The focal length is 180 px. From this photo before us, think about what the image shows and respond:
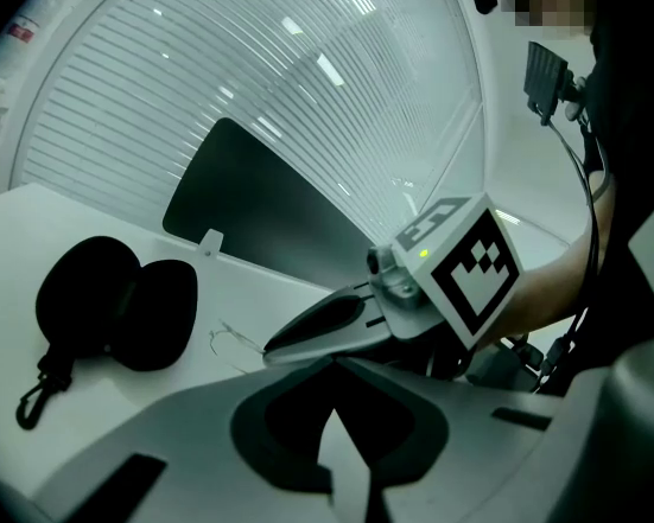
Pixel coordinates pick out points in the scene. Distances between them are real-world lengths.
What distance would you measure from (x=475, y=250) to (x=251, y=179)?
36.6cm

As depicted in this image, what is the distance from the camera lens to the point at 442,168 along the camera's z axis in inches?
31.06

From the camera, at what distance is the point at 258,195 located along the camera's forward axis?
1.126 feet

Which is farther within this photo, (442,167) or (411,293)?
(442,167)

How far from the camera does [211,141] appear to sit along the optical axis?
0.248m

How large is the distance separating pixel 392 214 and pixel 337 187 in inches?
12.60

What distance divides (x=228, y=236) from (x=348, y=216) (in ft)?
1.200

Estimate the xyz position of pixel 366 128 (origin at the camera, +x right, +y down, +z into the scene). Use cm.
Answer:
(11.0, -38.6, 44.7)

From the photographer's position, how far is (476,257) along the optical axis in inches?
2.86

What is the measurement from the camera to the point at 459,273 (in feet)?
0.242

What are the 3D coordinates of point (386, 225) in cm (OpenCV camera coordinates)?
(24.6, -15.0, 71.7)

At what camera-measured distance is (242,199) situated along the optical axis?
1.085 feet

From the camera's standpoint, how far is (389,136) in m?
0.509

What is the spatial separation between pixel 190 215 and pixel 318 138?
33.2cm

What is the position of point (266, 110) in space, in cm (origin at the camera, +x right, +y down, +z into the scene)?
(-12.4, -31.0, 29.9)

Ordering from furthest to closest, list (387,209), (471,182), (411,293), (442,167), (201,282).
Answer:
(471,182), (442,167), (387,209), (201,282), (411,293)

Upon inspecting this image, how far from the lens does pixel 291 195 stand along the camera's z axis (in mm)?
385

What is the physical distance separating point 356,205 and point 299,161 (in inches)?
9.46

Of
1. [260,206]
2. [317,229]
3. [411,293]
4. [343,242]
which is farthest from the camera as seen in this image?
[343,242]

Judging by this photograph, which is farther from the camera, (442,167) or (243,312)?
(442,167)

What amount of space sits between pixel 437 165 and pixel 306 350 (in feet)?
3.301

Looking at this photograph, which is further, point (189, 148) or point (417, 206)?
point (417, 206)

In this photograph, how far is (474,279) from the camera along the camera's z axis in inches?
2.89
